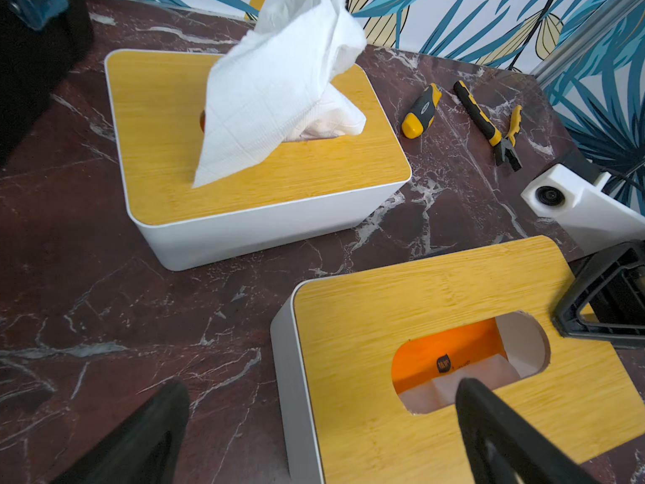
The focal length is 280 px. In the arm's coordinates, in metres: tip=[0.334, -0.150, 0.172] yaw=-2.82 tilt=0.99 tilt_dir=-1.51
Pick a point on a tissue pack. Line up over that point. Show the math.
Tissue pack: pixel (455, 350)
Spot straight below the gripper: (251, 388)
Offset right in the image ≈ 0.132 m
Offset up in the image ≈ 0.022 m
Image right, in the arm's axes = (cos(yaw), sin(yaw)) = (cos(-2.82), sin(-2.82)) = (-0.949, -0.316)
Image up, in the arm's axes = (-sin(yaw), cos(yaw)) = (0.316, -0.949)
Move = offset right × image right + offset up × image up = 0.132 × (-0.949, -0.316) + 0.022 × (0.316, -0.949) = (-0.118, -0.063) m
Goal = tip + move = (0.334, -0.150) + (-0.118, -0.063) = (0.216, -0.213) m
Length of the move = √((-0.118)² + (-0.063)²) = 0.134 m
Lined up before the move (within 0.02 m)? 0.134 ≥ 0.02, so no
